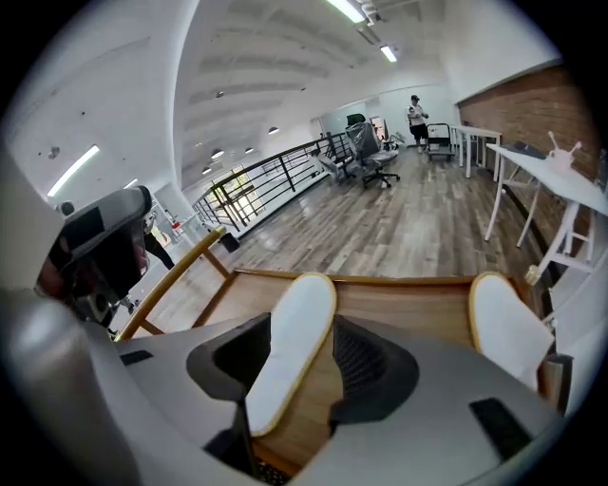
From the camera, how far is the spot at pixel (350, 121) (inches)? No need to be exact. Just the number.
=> 73
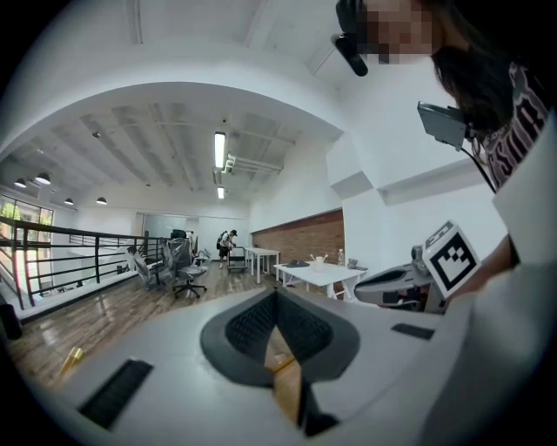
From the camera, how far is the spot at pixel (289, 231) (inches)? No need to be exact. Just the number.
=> 112
